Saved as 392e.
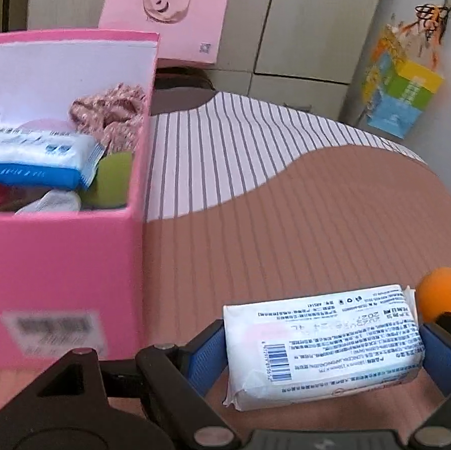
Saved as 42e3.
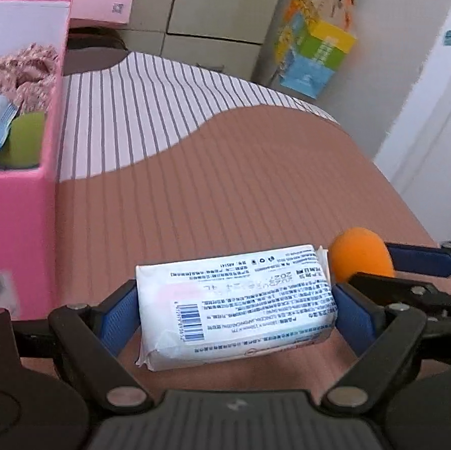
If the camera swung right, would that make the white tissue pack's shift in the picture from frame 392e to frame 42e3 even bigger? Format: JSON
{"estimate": "yes"}
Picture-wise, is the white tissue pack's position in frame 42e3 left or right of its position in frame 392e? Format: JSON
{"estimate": "left"}
